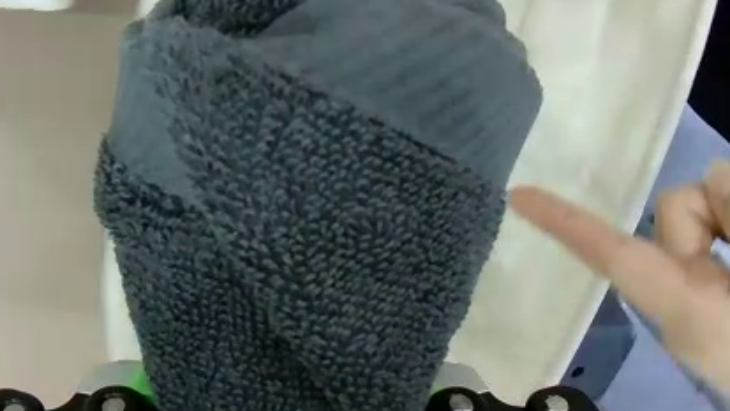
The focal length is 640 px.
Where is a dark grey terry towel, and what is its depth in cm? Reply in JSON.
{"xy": [328, 101], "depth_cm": 8.0}
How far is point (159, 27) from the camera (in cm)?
9.0
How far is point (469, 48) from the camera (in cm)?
8.7
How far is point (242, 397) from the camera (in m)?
0.093
